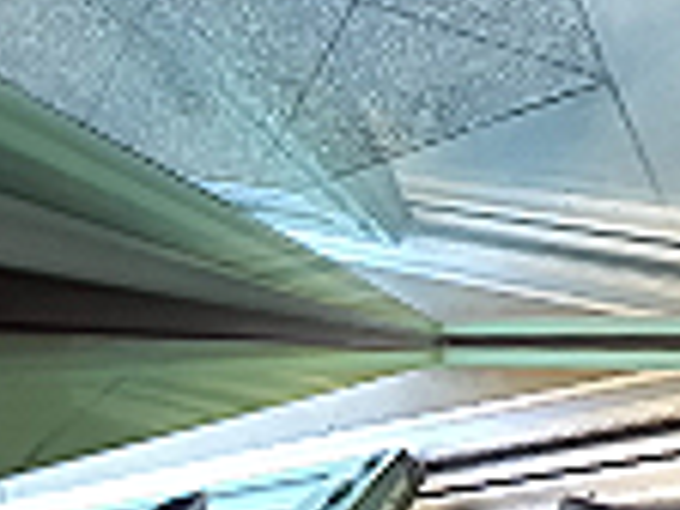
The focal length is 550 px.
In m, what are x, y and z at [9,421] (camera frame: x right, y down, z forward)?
(-0.088, 0.044, 0.141)

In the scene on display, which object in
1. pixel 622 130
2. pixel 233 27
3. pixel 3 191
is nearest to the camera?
pixel 3 191

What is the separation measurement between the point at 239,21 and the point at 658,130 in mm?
847

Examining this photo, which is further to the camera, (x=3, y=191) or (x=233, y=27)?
(x=233, y=27)

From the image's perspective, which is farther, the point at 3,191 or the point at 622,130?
the point at 622,130

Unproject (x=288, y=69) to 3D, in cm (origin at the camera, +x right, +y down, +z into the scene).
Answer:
(-10.9, -39.0, 115.1)

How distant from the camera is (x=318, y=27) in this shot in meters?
1.179

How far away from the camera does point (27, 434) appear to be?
0.148 metres

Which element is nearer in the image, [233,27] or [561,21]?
[561,21]

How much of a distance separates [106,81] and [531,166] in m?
1.053

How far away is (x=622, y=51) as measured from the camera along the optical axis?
969 millimetres

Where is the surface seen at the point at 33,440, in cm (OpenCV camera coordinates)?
(-8.7, 5.3, 15.1)

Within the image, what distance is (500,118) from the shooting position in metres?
1.067

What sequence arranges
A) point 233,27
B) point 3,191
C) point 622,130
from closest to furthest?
1. point 3,191
2. point 622,130
3. point 233,27

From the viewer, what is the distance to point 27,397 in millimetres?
144

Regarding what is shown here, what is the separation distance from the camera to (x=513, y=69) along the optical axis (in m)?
1.074

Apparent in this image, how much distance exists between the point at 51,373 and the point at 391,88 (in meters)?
1.099

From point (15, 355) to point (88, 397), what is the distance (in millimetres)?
34

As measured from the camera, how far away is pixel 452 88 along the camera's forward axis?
1162 mm

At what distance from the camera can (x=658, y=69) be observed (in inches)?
37.07

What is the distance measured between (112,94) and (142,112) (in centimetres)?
15.0

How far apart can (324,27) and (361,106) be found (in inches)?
7.57

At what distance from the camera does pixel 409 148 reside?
1.126 meters
